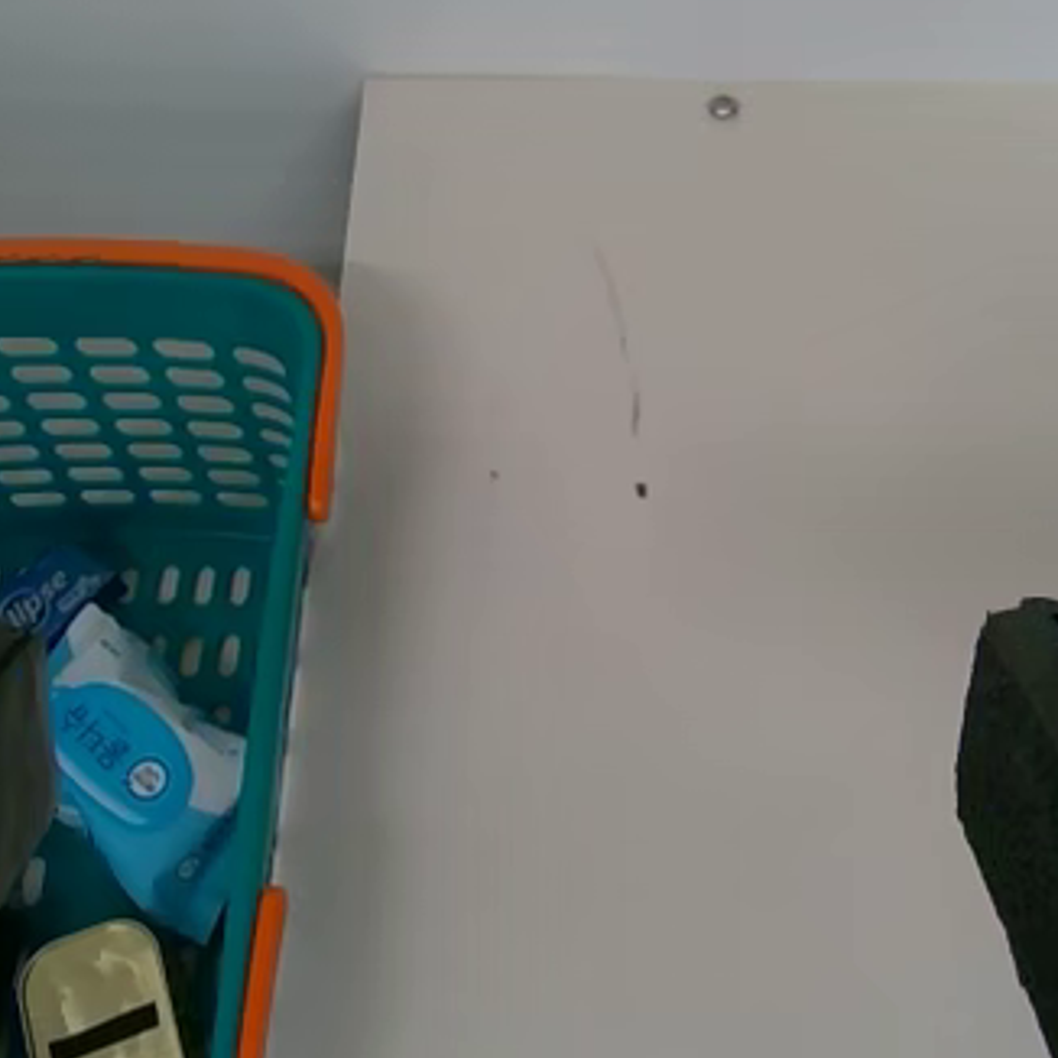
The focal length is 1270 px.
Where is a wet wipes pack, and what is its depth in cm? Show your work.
Location: (150, 774)
Edge pixels: (89, 830), (197, 718)
Apparent size = √((197 - 89)² + (830 - 718)²) = 156 px
Physical size ≈ 6.2 cm
Depth = focal length × physical size / apparent size = 1270 × 6.2 / 156 = 50.5 cm
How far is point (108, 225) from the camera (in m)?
0.680
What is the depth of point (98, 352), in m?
0.534
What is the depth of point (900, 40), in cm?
57.9
